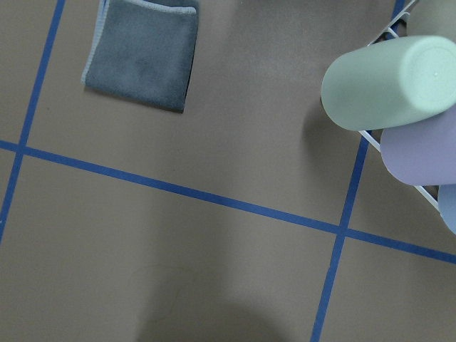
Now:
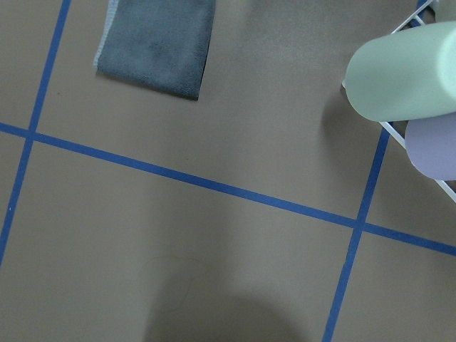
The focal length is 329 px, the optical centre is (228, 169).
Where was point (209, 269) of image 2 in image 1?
[197, 277]
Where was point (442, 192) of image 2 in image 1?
[421, 198]
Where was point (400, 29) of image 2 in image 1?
[375, 42]
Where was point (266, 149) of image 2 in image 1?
[250, 158]
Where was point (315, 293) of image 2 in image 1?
[301, 299]
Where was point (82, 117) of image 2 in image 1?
[71, 132]
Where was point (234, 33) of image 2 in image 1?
[216, 48]
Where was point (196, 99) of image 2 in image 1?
[181, 112]
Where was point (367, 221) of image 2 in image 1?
[349, 226]
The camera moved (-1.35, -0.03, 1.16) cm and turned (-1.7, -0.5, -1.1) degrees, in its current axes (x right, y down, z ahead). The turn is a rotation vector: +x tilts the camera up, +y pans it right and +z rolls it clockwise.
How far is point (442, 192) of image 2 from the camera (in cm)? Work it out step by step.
In image 1: (421, 198)
Lens distortion: small
Without the rotation = (421, 198) rotated by (1.7, 0.5, 1.1) degrees = (424, 192)
Parallax in x = 424 − 442 = -18 px
Pixels from centre = 424 − 228 = 196 px
Depth = (focal length × move right − pixels from centre × move ahead) ÷ parallax = (329 × (-1.35) − 196 × 1.16) ÷ (-18) = (-444.15 − 227.36) ÷ (-18) = -671.51 ÷ (-18) = 37.3 cm
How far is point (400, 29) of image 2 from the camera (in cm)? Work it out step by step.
In image 1: (375, 42)
Lens distortion: small
Without the rotation = (375, 42) rotated by (1.7, 0.5, 1.1) degrees = (383, 33)
Parallax in x = 383 − 400 = -17 px
Pixels from centre = 383 − 228 = 155 px
Depth = (focal length × move right − pixels from centre × move ahead) ÷ parallax = (329 × (-1.35) − 155 × 1.16) ÷ (-17) = (-444.15 − 179.8) ÷ (-17) = -623.95 ÷ (-17) = 36.7 cm
